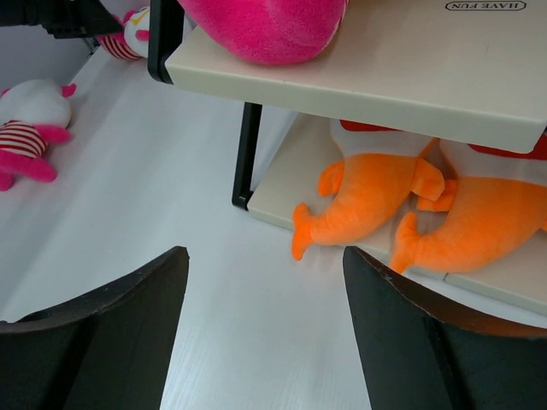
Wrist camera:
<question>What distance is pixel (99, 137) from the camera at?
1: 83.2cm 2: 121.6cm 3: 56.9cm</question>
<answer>3</answer>
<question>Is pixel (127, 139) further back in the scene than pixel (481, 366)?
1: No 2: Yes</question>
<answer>2</answer>
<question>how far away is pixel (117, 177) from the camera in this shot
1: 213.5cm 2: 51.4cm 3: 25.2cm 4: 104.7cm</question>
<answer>2</answer>
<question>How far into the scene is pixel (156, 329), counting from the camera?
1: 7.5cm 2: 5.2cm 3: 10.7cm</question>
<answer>3</answer>
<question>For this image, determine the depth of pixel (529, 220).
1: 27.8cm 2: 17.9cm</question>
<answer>1</answer>
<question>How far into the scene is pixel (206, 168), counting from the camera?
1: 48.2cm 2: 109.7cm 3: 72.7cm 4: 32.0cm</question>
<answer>1</answer>
